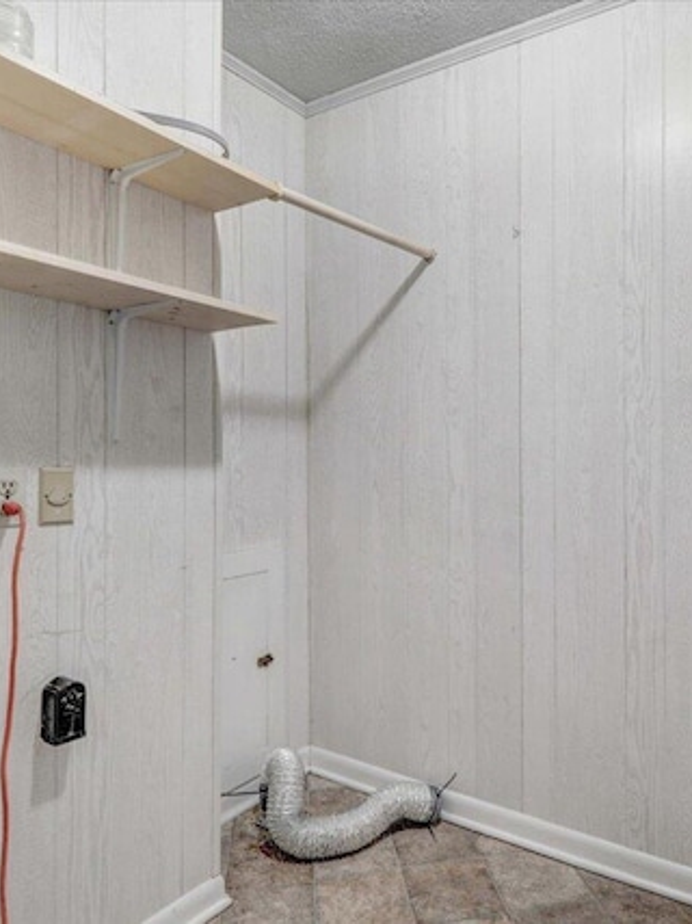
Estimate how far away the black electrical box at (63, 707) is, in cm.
129.2
